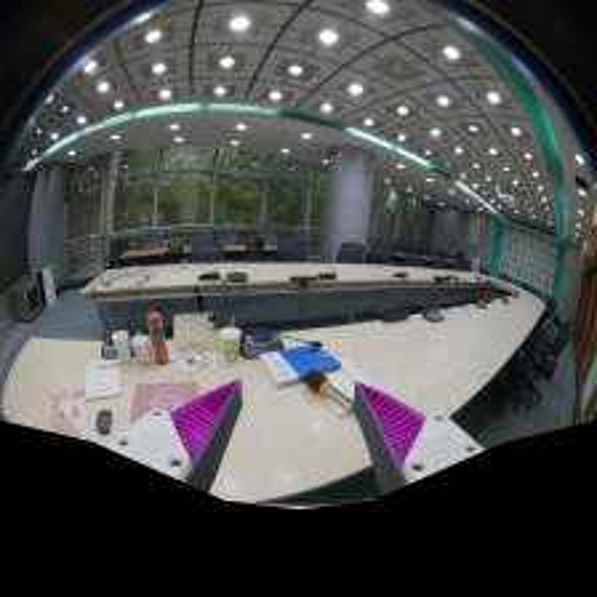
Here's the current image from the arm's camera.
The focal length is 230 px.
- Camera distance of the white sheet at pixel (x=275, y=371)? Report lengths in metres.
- 0.878 metres
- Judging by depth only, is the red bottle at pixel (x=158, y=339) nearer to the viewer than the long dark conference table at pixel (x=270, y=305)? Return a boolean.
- true
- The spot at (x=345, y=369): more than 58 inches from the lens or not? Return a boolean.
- false
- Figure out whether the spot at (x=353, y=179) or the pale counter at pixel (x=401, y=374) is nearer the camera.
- the pale counter at pixel (x=401, y=374)
